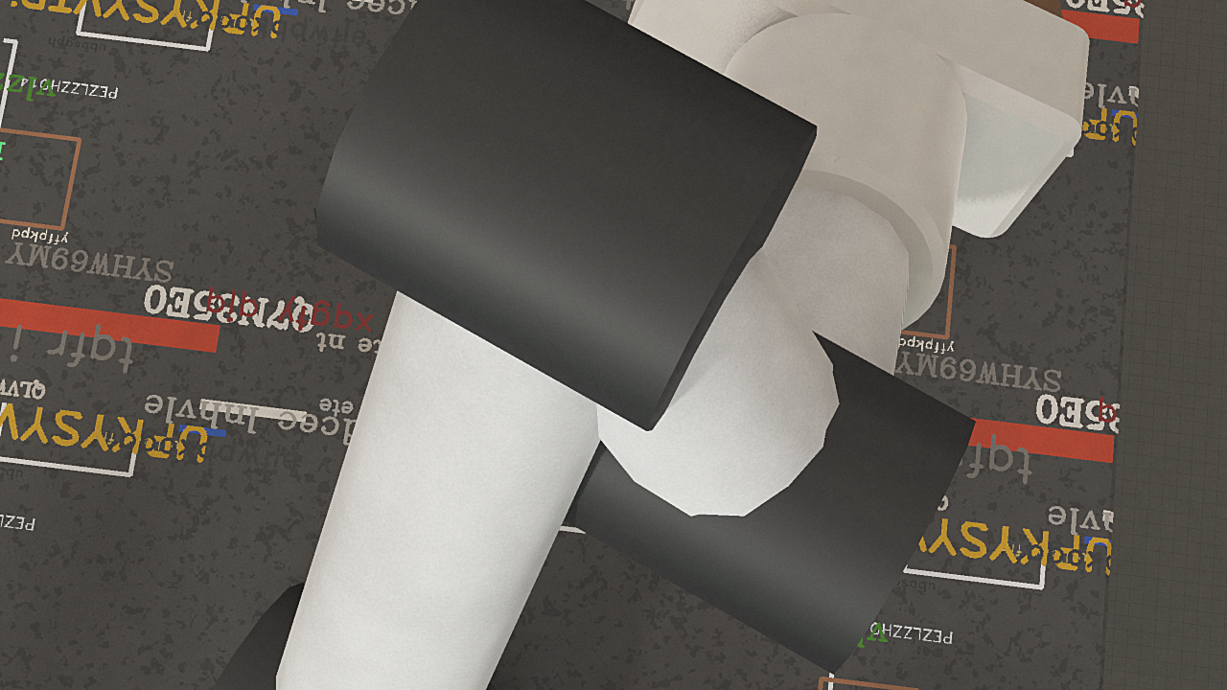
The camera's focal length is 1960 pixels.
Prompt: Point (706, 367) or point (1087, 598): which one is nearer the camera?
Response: point (706, 367)

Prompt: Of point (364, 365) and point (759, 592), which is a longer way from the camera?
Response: point (364, 365)

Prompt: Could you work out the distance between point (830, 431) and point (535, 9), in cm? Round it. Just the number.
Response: 12

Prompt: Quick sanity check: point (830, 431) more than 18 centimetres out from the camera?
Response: yes

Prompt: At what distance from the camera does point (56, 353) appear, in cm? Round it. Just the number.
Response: 75

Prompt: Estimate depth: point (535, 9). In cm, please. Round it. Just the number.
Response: 36

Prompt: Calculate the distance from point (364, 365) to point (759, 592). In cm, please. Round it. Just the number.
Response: 34

